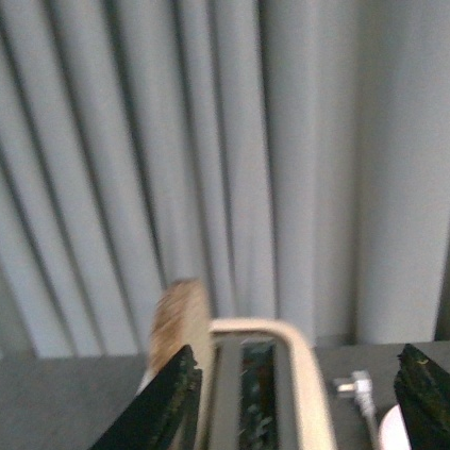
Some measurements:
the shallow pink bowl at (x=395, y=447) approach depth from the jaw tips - 0.17 m.
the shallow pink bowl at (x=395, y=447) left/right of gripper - Right.
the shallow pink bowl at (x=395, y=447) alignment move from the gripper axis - 0.12 m right; 0.27 m down.
